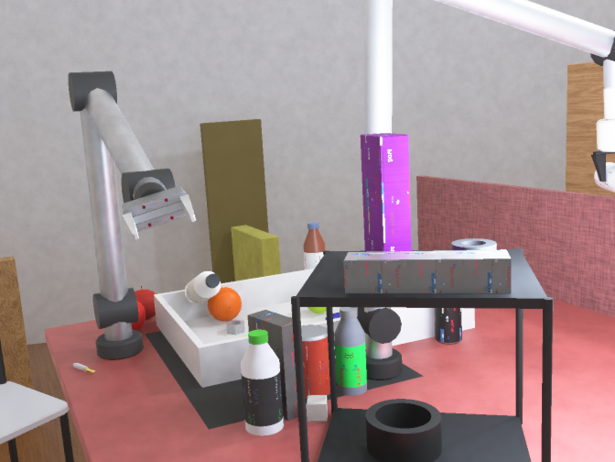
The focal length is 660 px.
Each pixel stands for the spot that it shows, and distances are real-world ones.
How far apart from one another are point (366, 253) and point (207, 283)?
67.1 centimetres

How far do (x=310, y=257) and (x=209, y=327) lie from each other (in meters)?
0.354

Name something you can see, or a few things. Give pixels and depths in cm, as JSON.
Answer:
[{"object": "box", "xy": [428, 271], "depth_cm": 75.3}, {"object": "bottle", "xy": [350, 354], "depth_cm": 110.3}]

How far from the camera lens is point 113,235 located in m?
1.298

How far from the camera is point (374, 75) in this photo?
1.093 meters

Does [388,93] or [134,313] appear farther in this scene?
[134,313]

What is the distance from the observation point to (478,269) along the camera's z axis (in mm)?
743

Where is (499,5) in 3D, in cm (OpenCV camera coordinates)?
(32.6, -38.4, 113.5)

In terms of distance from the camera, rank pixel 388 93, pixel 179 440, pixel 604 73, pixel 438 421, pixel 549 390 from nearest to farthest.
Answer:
pixel 549 390, pixel 438 421, pixel 179 440, pixel 388 93, pixel 604 73

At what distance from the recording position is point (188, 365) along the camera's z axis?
126.5 centimetres

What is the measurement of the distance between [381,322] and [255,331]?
257mm

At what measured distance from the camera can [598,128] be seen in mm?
1276

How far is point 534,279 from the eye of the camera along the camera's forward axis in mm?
795

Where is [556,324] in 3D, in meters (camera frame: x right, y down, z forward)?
(0.526, 0.196, 1.415)

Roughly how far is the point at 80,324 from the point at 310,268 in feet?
1.945

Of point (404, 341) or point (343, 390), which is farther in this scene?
point (404, 341)

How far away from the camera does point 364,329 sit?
46.27 inches

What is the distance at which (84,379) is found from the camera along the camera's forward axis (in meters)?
1.241
